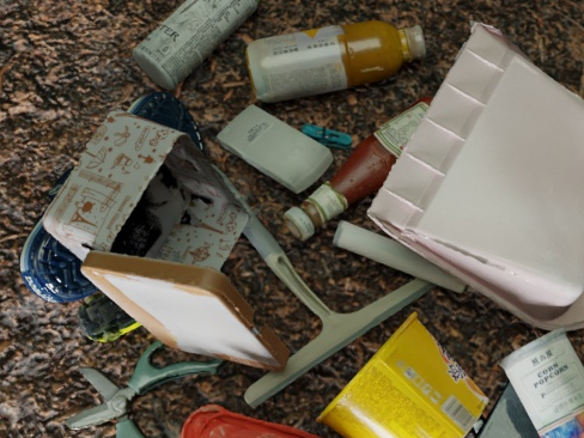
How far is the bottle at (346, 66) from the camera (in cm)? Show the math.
Edges: (249, 74), (424, 42)
True size ≈ 19.0 cm
Apparent size = √((424 - 249)² + (74 - 42)²) = 178 px
Focal length ≈ 1100 px
Distance from the camera = focal length × true size / apparent size = 1100 × 19.0 / 178 = 117.4 cm
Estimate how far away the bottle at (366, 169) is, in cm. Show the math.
Edges: (290, 232), (431, 101)
True size ≈ 19.6 cm
Apparent size = √((431 - 290)² + (232 - 101)²) = 192 px
Distance from the camera = focal length × true size / apparent size = 1100 × 19.6 / 192 = 112.3 cm
